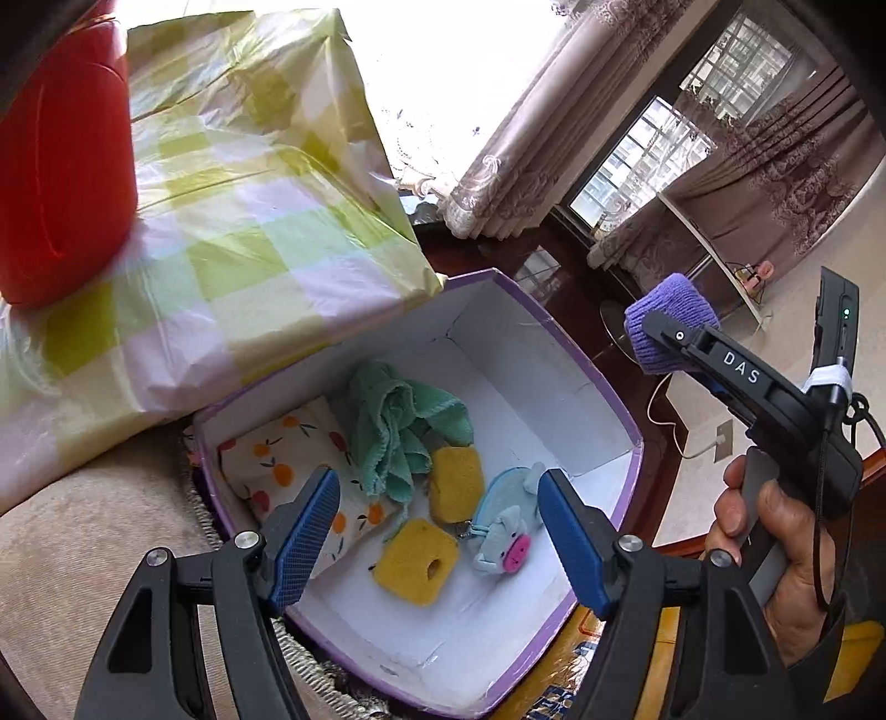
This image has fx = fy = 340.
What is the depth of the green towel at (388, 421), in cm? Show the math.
Physical size ≈ 10.5 cm
Edges: (350, 380), (431, 467)
Apparent size = √((431 - 350)² + (467 - 380)²) = 119 px
Depth = focal length × physical size / apparent size = 340 × 10.5 / 119 = 30.0 cm
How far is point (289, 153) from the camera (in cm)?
25.5
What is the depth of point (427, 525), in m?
0.264
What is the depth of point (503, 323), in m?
0.357
